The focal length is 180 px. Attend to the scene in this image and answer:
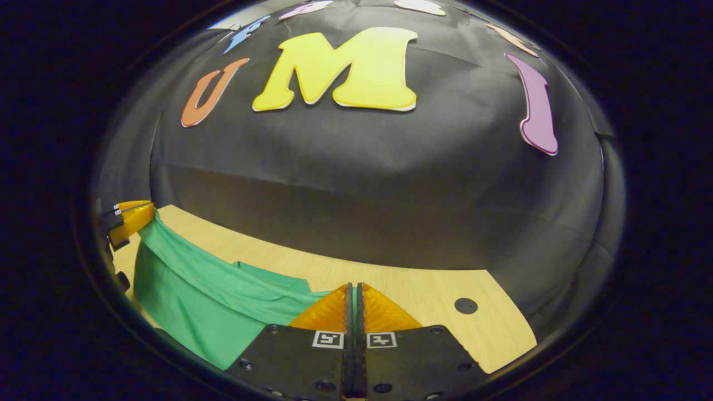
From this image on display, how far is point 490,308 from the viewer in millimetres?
229

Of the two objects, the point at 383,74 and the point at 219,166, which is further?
the point at 219,166

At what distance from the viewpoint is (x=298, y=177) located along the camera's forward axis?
0.314 m

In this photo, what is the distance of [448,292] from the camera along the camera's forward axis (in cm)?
30.4

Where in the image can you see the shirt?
(212,301)

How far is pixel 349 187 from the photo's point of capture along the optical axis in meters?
0.308

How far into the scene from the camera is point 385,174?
290mm

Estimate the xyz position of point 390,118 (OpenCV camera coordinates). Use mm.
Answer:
(55, -166, 264)

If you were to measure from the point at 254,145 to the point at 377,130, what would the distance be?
0.835 feet

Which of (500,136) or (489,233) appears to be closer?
(500,136)

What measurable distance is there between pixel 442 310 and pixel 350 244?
24.4 cm

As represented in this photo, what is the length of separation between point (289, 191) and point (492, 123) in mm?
412

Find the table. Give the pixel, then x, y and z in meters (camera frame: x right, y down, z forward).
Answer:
[424,290], at (0.136, 0.198, 0.313)

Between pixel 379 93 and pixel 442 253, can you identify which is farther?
pixel 442 253

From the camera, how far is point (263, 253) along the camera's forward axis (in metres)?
0.360

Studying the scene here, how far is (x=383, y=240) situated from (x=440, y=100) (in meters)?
0.324

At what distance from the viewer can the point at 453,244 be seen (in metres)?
0.336

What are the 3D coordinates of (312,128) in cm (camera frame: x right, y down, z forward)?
(-8.3, -15.8, 28.9)

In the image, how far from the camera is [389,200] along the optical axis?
1.010ft
